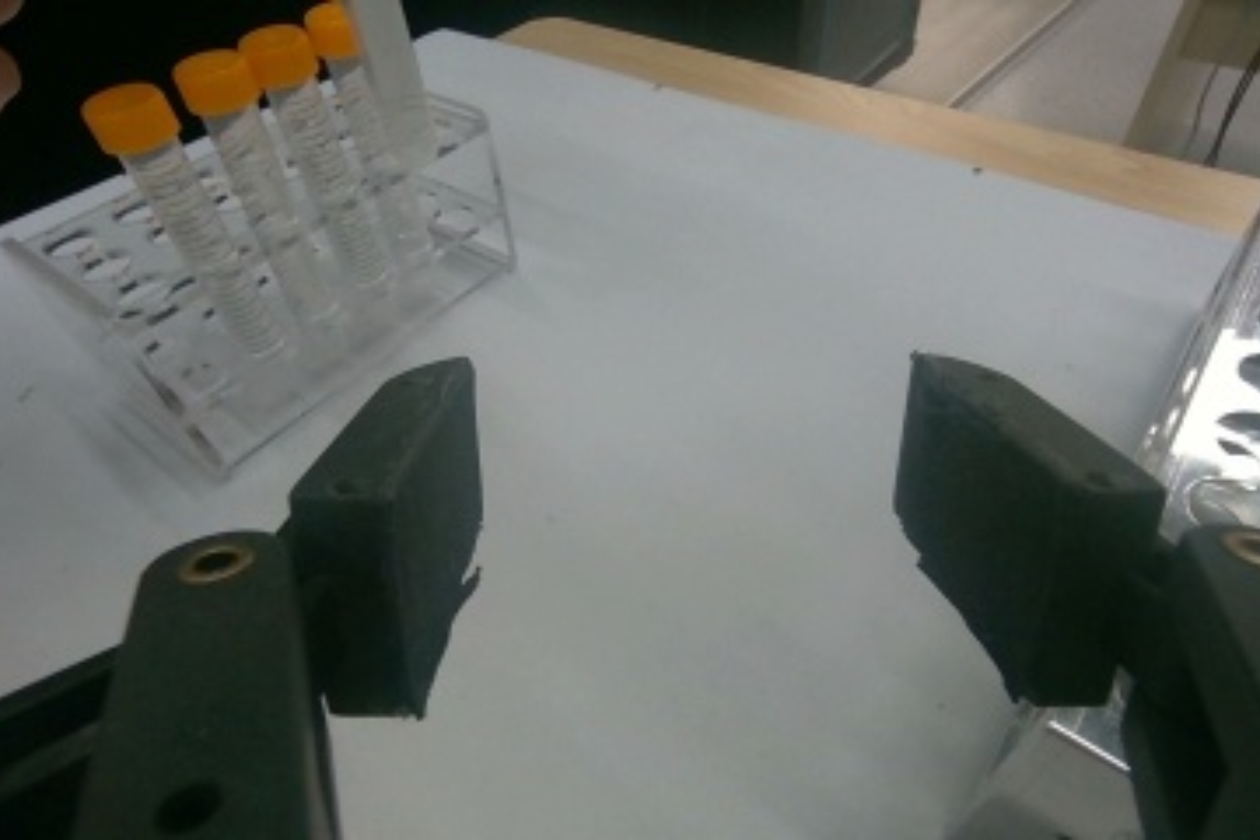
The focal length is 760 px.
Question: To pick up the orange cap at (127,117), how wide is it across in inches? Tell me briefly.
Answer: The width across the orange cap at (127,117) works out to 0.8 in.

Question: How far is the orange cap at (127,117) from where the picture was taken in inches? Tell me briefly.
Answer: In this image, the depth of the orange cap at (127,117) is roughly 8.0 in.

